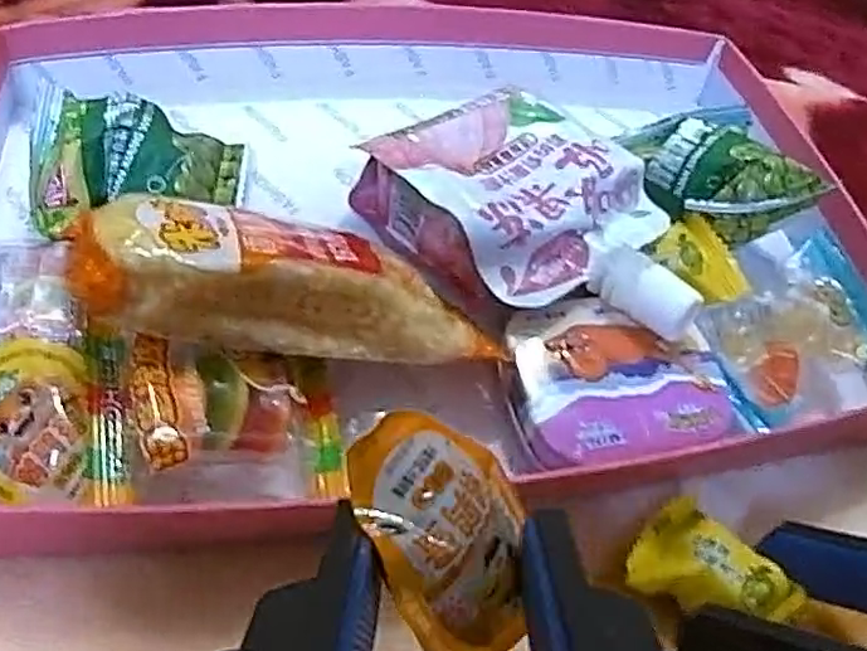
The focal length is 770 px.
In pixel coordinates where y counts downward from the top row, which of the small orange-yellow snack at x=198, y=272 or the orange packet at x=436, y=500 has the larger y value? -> the orange packet
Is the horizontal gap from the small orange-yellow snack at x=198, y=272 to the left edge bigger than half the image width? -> no
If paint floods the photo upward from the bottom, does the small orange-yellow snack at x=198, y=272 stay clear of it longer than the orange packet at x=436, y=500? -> yes
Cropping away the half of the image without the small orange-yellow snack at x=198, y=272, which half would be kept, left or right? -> left
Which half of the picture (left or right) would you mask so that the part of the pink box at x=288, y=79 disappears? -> left
